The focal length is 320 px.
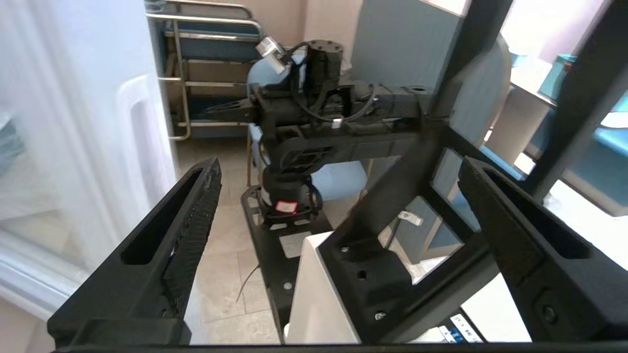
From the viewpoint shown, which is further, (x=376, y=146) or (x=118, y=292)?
(x=376, y=146)

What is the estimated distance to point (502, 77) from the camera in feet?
3.189

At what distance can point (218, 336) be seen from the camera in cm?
137.0

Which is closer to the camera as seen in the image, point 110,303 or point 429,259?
point 110,303

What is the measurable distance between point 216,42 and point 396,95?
1.614 metres

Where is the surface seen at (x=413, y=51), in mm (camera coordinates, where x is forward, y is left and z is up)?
(1289, -412, 527)

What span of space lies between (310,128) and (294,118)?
1.23 inches

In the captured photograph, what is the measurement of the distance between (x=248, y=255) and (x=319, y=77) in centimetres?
145.2

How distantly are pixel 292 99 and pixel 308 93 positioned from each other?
0.026 m

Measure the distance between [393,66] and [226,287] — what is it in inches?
51.20

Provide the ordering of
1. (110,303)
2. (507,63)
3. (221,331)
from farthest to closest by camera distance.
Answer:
(221,331) → (507,63) → (110,303)

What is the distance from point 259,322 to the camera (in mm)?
1461

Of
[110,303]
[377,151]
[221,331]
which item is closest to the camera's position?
[110,303]

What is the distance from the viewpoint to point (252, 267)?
66.70 inches

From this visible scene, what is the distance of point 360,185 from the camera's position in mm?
1415

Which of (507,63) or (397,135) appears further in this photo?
(507,63)

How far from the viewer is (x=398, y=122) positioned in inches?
21.93

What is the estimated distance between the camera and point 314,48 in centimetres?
42.7

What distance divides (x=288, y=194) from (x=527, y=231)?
0.502 meters

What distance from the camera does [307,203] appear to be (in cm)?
59.9

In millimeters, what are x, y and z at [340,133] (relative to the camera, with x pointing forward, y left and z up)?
(512, -46, 76)

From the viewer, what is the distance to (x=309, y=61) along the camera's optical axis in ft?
1.438

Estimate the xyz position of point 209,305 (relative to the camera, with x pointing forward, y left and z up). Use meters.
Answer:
(1.466, 0.473, -0.576)
